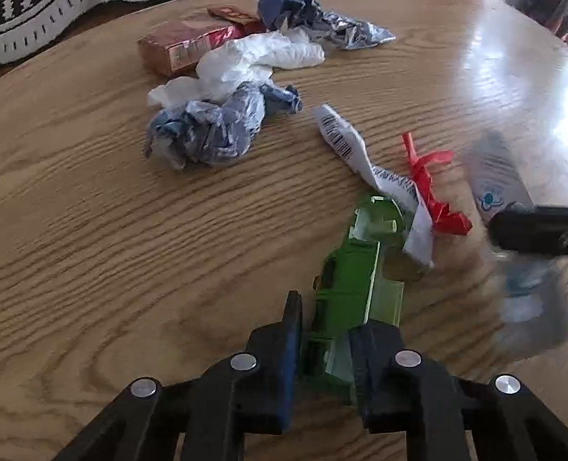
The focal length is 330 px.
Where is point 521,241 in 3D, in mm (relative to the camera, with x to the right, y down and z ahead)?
(100, 5, 112)

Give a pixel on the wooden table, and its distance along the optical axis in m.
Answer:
(54, 246), 0.149 m

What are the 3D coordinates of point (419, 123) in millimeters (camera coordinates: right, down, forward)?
(91, -73, 199)

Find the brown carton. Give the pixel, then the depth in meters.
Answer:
(187,45), 0.202 meters

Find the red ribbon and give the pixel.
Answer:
(435, 198)

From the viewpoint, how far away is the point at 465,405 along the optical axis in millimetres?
62

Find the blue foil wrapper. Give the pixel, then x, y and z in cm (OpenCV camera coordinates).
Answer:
(319, 18), at (2.3, -15.9, 20.5)

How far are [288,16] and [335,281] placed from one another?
0.661 ft

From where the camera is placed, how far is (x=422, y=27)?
0.285 metres

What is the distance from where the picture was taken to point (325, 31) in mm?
214

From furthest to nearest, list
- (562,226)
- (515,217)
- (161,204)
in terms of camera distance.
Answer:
(161,204)
(515,217)
(562,226)

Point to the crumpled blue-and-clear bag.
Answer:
[213,123]

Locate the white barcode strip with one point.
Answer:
(346, 139)

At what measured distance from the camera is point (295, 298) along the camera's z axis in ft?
0.374

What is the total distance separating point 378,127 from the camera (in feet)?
0.638

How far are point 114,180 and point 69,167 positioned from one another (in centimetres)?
4.4

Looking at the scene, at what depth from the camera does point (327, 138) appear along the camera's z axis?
179 millimetres

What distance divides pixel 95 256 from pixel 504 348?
209mm

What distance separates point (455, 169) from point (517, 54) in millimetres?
277

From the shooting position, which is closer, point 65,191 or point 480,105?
point 65,191

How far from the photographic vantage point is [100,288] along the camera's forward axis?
0.139m

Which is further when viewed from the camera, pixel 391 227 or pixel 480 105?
pixel 480 105

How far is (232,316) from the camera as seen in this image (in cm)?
13.5
